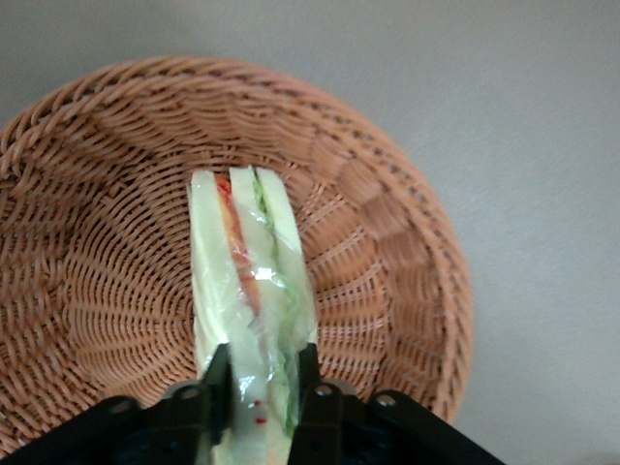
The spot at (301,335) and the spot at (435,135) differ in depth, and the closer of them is the spot at (301,335).
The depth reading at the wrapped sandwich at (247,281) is 15.8 cm.
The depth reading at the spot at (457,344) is 20.2 cm.
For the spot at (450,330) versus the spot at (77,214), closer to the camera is the spot at (450,330).
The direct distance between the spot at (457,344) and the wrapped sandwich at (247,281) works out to 12.1 cm.
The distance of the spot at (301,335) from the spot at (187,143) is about 13.6 cm.
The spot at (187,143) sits 22.2 cm from the camera.
